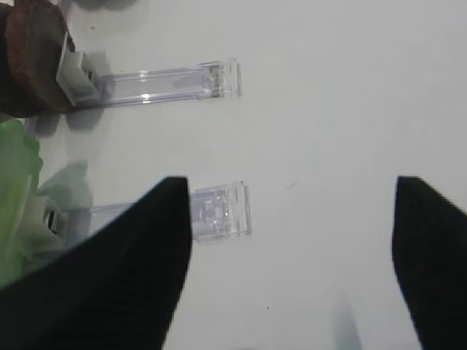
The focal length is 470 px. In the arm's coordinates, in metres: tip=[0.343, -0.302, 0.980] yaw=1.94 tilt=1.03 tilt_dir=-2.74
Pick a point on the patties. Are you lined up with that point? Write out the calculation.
Patties: pixel (29, 52)
Going straight down, the gripper lands: below the image
Gap right in the image ≈ -0.188 m
Gap up in the image ≈ 0.178 m
Image right, in the arm's axes = (cos(yaw), sin(yaw)) = (cos(1.94), sin(1.94)) = (-0.361, 0.933)
Image up, in the arm's axes = (-sin(yaw), cos(yaw)) = (-0.933, -0.361)
Move = gap right × image right + gap up × image up = -0.188 × (-0.361, 0.933) + 0.178 × (-0.933, -0.361) = (-0.098, -0.240) m
Goal = tip + move = (0.343, -0.302) + (-0.098, -0.240) = (0.245, -0.542) m
Length of the move = √((-0.098)² + (-0.240)²) = 0.259 m
Lined up (within 0.02 m)? 0.259 ≥ 0.02, so no
